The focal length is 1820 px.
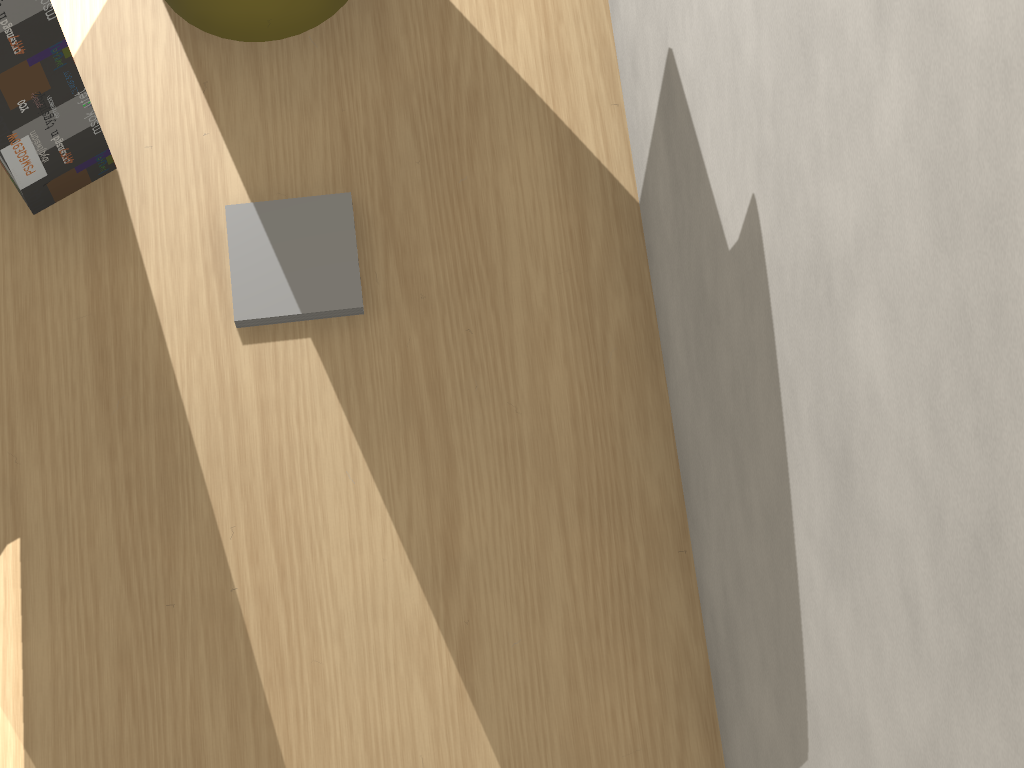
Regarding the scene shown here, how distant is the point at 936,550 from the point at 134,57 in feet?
1.52

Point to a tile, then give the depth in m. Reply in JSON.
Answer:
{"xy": [293, 260], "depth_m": 0.674}

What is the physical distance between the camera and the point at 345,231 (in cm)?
67.9

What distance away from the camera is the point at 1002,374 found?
290 mm

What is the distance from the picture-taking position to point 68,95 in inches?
24.97

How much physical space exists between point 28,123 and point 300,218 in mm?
105

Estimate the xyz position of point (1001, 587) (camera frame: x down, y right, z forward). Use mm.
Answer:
(34, 81, 301)

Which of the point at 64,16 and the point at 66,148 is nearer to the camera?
the point at 66,148

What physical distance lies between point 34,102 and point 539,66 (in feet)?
0.65

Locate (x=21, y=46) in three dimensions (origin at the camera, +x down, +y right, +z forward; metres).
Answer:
(-0.110, -0.160, 0.595)

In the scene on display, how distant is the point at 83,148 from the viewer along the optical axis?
66.8 centimetres

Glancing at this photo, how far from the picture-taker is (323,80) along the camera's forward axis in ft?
2.33

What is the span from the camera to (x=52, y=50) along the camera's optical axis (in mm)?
607

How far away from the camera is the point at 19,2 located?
57.6 cm

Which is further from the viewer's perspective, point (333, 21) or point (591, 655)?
point (333, 21)

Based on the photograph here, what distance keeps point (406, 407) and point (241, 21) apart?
0.17m

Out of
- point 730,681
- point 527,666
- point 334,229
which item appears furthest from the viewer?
point 334,229

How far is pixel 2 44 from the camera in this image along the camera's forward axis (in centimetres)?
58.9
